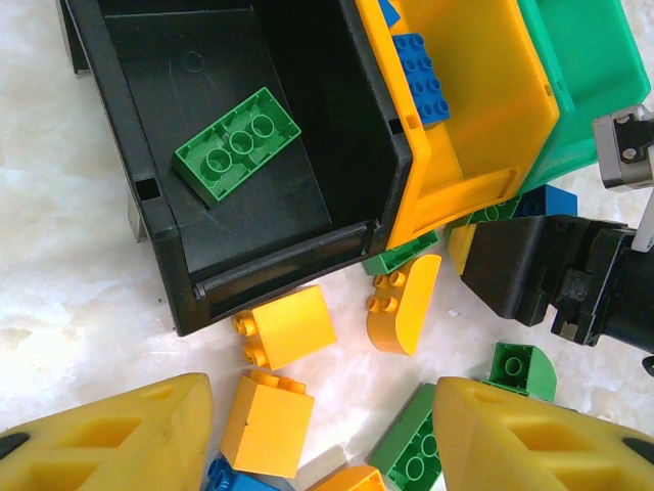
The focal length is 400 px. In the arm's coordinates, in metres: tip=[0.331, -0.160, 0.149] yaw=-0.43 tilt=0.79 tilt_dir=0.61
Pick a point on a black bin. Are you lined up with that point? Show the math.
Black bin: at (165, 256)
Spot straight below the gripper: (206, 358)
Error right in the image ≈ -0.031 m
Error up in the image ≈ 0.040 m
Image right, in the arm's axes = (cos(yaw), sin(yaw)) = (cos(-0.43), sin(-0.43)) = (0.909, -0.417)
Image up, in the arm's axes = (-sin(yaw), cos(yaw)) = (0.417, 0.909)
Move = error right · image right + error up · image up = -0.031 · (0.909, -0.417) + 0.040 · (0.417, 0.909) = (-0.011, 0.049) m
New position = tip + move = (0.331, -0.160) + (-0.011, 0.049) = (0.320, -0.111) m
Distance to move = √((-0.011)² + 0.049²) = 0.050 m
Lined up (within 0.02 m)? 0.050 ≥ 0.02, so no
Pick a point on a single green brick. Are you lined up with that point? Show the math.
Single green brick: at (237, 142)
Spot straight below the gripper: (206, 358)
Error right in the image ≈ 0.005 m
Error up in the image ≈ 0.113 m
Image right, in the arm's axes = (cos(yaw), sin(yaw)) = (cos(-0.43), sin(-0.43)) = (0.909, -0.417)
Image up, in the arm's axes = (-sin(yaw), cos(yaw)) = (0.417, 0.909)
Move = error right · image right + error up · image up = 0.005 · (0.909, -0.417) + 0.113 · (0.417, 0.909) = (0.052, 0.101) m
New position = tip + move = (0.331, -0.160) + (0.052, 0.101) = (0.383, -0.059) m
Distance to move = √(0.052² + 0.101²) = 0.114 m
Lined up (within 0.02 m)? 0.114 ≥ 0.02, so no
